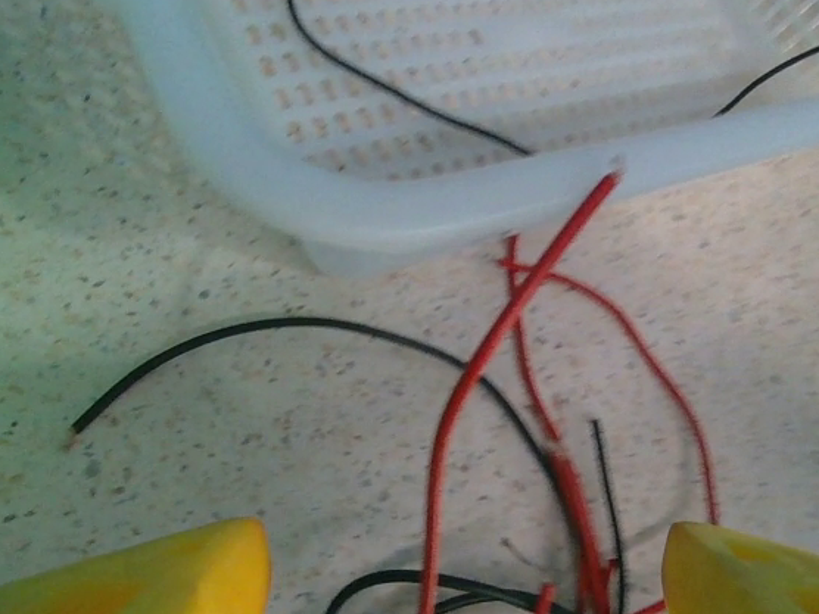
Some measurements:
Q1. From what the wrist cam shows, up or down to be dead-on the white basket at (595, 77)? Format: JSON
A1. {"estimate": "up"}

Q2. Say whether the arm needs to shift left or right to align with the white basket. Format: JSON
A2. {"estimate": "right"}

Q3. In gripper-forward terms, how far away is the white basket from the tips? Give it in metres. Format: JSON
A3. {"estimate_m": 0.234}

